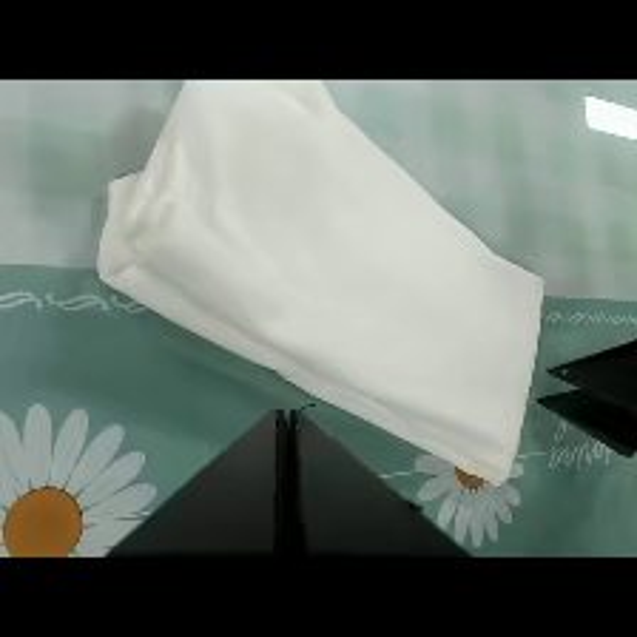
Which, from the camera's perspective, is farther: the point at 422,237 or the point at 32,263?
the point at 422,237

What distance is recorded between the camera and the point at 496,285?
546 millimetres

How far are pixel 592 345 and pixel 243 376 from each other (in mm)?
376

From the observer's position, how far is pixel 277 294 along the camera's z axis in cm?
41.7

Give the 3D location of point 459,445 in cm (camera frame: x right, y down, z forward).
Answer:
(11.7, 8.3, 49.2)

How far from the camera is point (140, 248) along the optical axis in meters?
0.383

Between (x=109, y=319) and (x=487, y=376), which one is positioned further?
(x=487, y=376)

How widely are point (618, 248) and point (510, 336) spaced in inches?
8.96

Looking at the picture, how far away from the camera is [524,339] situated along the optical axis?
1.801ft

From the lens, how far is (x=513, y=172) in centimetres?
60.1

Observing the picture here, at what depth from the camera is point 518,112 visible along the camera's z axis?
62.0 cm

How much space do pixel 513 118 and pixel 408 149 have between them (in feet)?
0.493

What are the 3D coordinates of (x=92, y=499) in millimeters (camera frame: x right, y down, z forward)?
(-103, 86, 345)

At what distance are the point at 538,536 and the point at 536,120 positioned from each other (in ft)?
1.220

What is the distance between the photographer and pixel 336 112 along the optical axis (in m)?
0.482

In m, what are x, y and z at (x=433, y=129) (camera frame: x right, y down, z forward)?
(0.109, -0.160, 0.546)

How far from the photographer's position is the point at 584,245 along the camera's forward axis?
0.650 m

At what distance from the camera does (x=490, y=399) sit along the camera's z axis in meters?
0.507

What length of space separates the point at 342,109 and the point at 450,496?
288 mm

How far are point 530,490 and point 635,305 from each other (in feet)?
0.855

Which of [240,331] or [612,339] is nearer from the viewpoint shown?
[240,331]
